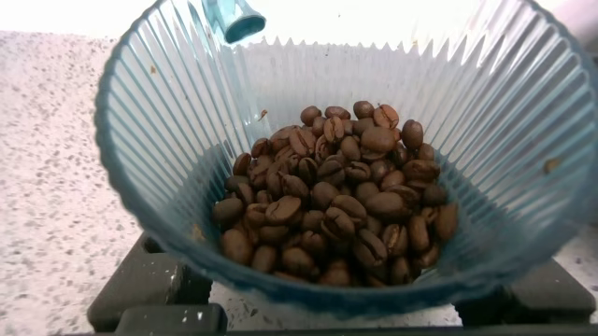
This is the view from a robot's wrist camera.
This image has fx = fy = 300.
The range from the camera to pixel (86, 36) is 0.291 m.
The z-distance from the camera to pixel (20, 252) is 0.171 m.
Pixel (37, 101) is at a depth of 0.243 m.
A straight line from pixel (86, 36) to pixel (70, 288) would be 0.248 m long.
